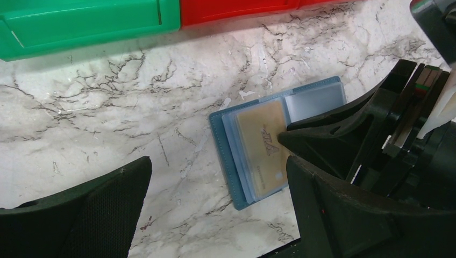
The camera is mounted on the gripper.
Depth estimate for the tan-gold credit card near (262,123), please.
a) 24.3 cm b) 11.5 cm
a

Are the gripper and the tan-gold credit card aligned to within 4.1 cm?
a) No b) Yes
a

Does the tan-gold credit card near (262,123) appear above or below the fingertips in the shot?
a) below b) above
b

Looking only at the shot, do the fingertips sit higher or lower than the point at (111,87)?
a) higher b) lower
b

